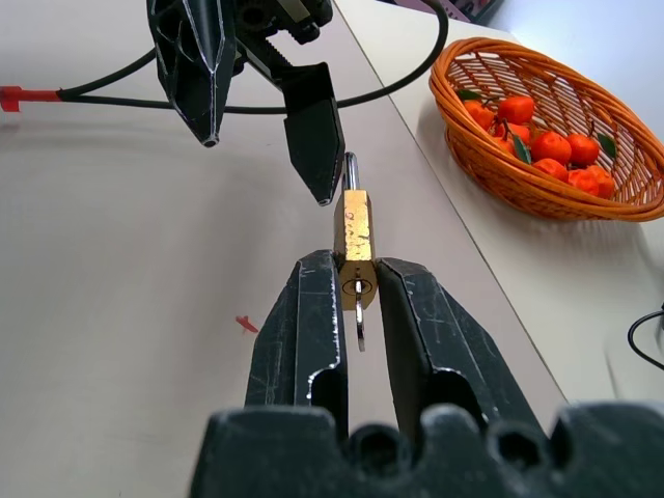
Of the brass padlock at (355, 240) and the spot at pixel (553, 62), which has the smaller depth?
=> the brass padlock at (355, 240)
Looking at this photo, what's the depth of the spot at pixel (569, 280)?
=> 37.7cm
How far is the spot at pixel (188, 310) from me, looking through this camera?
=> 23.8cm
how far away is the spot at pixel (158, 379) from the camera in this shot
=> 21.1cm
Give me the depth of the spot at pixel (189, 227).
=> 27.2cm
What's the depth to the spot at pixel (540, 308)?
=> 34.1cm
